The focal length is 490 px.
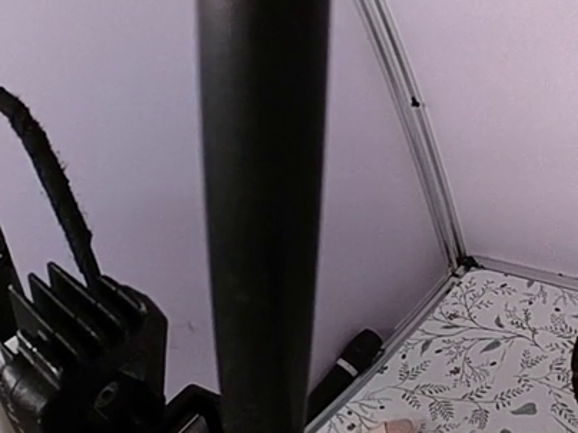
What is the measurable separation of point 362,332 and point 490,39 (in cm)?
45.2

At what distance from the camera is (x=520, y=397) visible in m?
0.512

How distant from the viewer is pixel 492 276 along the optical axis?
0.715m

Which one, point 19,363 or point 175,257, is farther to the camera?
point 175,257

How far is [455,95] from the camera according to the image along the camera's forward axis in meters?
0.644

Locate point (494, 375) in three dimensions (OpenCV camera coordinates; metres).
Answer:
(0.261, 0.199, 0.558)

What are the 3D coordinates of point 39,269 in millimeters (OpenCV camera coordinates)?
(-251, 53, 445)

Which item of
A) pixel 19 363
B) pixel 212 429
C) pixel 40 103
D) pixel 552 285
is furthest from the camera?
pixel 552 285

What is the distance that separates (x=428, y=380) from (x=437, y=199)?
11.82 inches

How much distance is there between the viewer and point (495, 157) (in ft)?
2.140

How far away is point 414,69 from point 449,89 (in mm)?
64

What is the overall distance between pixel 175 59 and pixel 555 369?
578 millimetres

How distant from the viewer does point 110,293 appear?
0.297 ft

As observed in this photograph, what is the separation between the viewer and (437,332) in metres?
0.670

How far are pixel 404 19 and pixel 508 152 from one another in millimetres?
234

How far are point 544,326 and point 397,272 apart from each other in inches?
9.92

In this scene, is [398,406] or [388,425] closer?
[388,425]

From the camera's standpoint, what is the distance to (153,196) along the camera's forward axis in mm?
514

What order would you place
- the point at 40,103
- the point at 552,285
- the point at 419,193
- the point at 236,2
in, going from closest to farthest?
the point at 236,2, the point at 40,103, the point at 552,285, the point at 419,193

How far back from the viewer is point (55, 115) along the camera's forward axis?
0.440m

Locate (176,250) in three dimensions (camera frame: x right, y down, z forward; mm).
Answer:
(-126, 39, 538)

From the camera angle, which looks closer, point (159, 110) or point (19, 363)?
point (19, 363)

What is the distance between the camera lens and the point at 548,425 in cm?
46.1
